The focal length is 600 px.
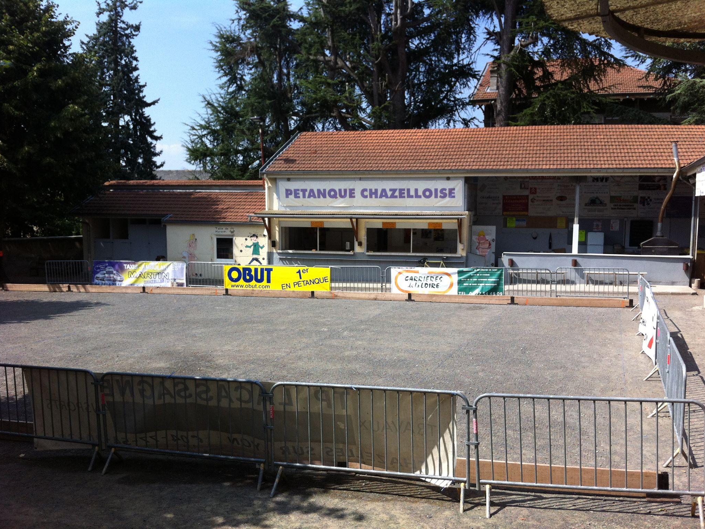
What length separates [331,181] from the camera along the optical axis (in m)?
25.3

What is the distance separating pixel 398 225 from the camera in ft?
81.0

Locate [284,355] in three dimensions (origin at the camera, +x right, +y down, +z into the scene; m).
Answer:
(-1.36, 1.82, 12.02)

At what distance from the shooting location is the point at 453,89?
128ft

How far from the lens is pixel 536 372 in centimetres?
1055

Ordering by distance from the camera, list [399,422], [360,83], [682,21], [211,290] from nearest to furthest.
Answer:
[682,21], [399,422], [211,290], [360,83]

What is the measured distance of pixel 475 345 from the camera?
1283 cm

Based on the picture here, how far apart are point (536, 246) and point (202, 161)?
24.4 metres

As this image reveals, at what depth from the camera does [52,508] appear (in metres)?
5.81

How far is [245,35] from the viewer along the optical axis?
137ft

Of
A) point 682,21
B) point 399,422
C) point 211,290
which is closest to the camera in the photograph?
point 682,21

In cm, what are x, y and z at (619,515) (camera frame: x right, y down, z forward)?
(246, 231, 553)

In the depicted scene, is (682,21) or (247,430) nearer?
(682,21)

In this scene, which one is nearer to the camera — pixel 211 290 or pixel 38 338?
pixel 38 338

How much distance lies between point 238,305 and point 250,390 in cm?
1301

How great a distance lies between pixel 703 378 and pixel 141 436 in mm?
8688

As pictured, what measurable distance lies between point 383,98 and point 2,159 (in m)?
24.0

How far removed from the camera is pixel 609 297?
1922 centimetres

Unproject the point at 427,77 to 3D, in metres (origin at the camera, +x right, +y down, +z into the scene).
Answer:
(5.01, -12.43, 39.84)

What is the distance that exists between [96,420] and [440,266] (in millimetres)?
17928

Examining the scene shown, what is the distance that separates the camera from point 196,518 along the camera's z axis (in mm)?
5571

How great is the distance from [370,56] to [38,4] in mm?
19582

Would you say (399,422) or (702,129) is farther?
(702,129)
